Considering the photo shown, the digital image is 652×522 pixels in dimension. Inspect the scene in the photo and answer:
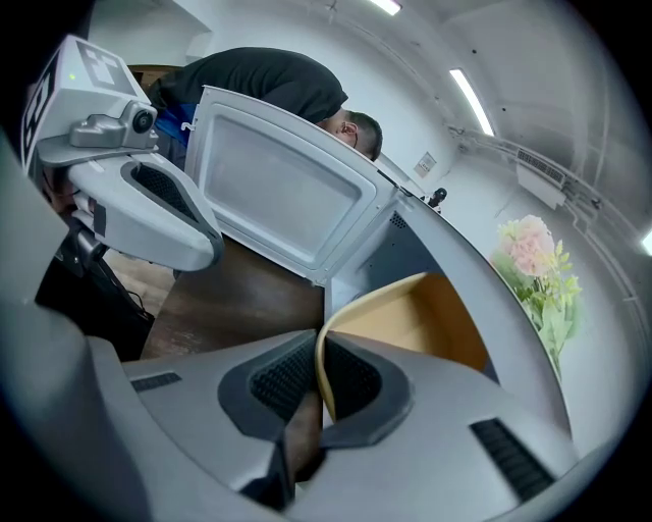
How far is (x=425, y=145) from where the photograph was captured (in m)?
2.61

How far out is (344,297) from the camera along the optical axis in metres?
0.30

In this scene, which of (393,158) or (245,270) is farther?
(393,158)

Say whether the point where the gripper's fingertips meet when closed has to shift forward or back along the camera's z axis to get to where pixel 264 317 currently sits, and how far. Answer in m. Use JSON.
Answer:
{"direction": "forward", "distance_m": 0.125}

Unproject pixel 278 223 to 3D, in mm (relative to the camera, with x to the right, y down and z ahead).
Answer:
(-84, -61, 268)

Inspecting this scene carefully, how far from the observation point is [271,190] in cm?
23.0

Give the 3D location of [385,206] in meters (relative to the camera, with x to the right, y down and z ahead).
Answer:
(0.091, -0.077, 0.217)

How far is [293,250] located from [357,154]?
0.645 ft

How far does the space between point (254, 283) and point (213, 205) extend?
0.17m

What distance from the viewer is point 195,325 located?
0.17 m

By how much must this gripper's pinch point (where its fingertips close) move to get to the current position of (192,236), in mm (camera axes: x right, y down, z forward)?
(-66, -65, -38)

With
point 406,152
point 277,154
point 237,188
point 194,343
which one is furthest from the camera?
point 406,152

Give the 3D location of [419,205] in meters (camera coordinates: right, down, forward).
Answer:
(0.117, -0.065, 0.169)

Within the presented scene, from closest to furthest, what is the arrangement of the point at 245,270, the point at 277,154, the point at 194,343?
the point at 194,343
the point at 277,154
the point at 245,270

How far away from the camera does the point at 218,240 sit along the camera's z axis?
85mm

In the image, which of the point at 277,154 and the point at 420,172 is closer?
the point at 277,154

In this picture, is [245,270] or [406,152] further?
[406,152]

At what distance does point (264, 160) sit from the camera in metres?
0.20

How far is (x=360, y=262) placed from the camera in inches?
11.17

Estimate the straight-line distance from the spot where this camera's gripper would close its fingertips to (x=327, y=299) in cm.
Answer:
18.6

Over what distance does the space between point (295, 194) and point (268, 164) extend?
62 mm

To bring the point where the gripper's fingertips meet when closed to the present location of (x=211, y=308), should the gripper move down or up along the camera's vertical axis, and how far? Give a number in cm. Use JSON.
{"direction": "down", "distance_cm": 2.3}

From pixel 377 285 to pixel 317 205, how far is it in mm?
220

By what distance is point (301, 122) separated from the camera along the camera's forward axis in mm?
162

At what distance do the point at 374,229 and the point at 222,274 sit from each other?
26.7 cm

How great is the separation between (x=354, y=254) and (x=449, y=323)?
18.0 centimetres

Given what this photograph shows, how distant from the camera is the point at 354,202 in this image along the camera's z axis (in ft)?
0.74
